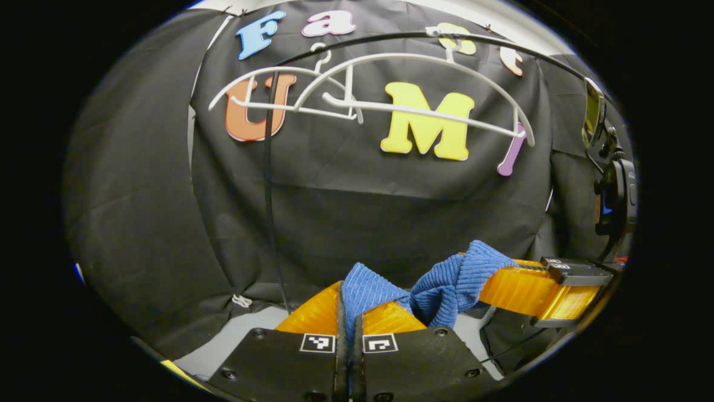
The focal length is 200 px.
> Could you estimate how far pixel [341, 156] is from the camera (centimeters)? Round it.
About 56 cm.
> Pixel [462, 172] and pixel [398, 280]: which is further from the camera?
Pixel [398, 280].
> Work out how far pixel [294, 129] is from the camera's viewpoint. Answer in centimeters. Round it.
About 53 cm.
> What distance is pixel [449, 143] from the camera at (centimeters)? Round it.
About 52 cm.
